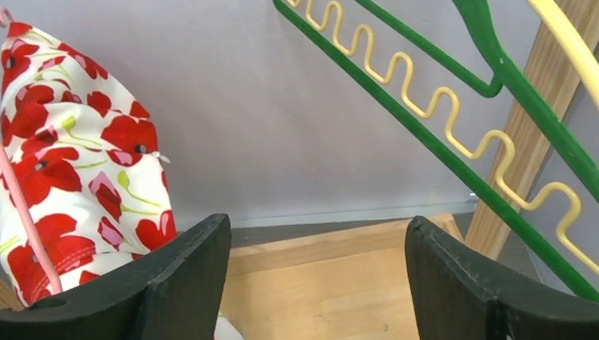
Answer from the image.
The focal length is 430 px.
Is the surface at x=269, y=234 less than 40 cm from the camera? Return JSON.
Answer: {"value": false}
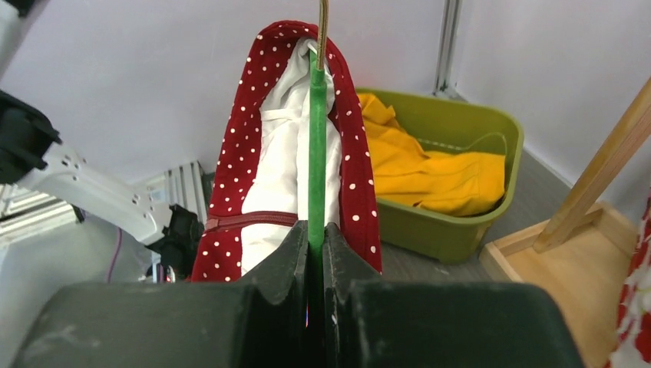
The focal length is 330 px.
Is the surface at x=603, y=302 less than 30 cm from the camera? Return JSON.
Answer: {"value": false}
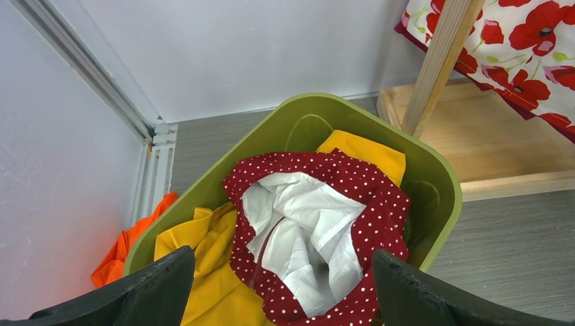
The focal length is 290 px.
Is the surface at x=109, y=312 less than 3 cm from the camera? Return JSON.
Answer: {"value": false}
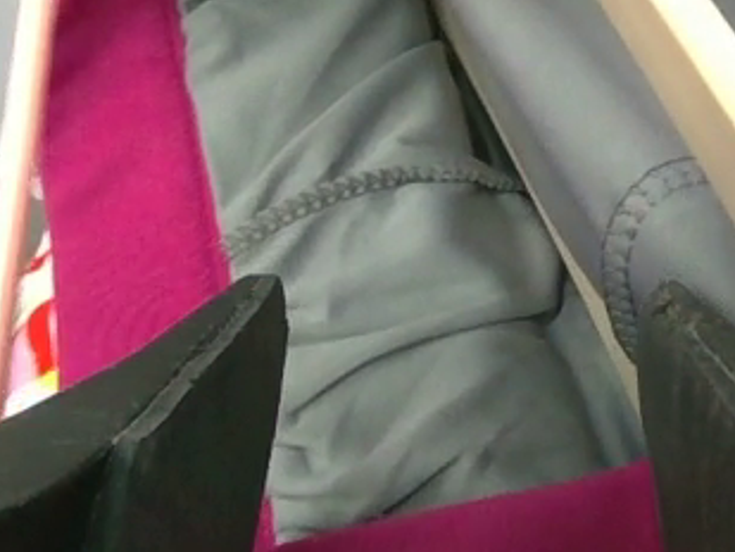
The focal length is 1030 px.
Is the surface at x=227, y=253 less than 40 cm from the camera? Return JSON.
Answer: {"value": true}
